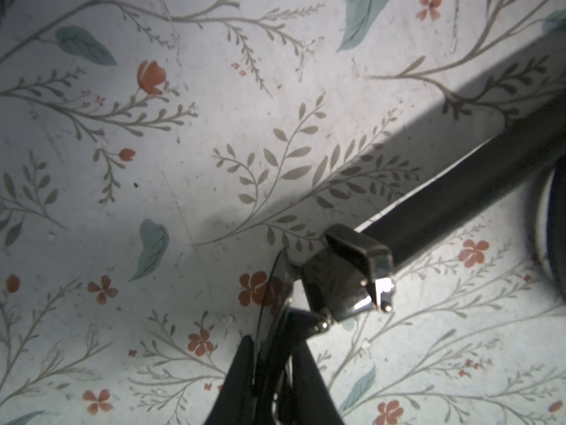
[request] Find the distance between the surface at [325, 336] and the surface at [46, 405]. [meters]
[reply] 0.139 meters.
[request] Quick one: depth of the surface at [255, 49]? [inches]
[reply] 3.7 inches.
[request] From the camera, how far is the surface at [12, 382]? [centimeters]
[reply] 10.5 centimeters.
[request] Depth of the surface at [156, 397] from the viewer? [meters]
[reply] 0.113 meters.
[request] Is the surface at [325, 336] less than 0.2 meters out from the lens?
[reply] Yep.
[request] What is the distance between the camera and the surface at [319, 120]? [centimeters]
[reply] 10.1 centimeters.
